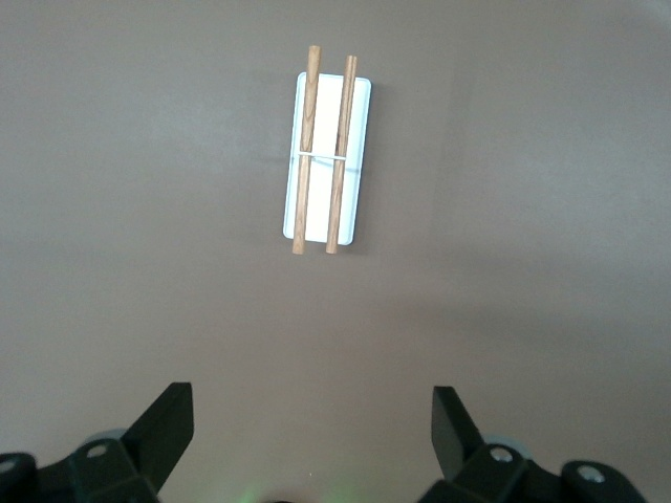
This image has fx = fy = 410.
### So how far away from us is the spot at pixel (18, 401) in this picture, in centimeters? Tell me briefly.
Looking through the camera, the spot at pixel (18, 401) is about 69.4 cm away.

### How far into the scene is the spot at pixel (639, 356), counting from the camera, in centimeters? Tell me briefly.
The spot at pixel (639, 356) sits 63.1 cm from the camera.

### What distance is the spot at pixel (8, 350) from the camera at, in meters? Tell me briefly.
The range from the camera to the spot at pixel (8, 350) is 0.680 m.

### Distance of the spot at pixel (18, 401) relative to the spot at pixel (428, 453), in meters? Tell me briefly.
Going straight from the spot at pixel (428, 453) to the spot at pixel (18, 401) covers 0.705 m.

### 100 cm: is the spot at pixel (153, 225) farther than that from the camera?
No.

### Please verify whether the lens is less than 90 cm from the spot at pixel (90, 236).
Yes.

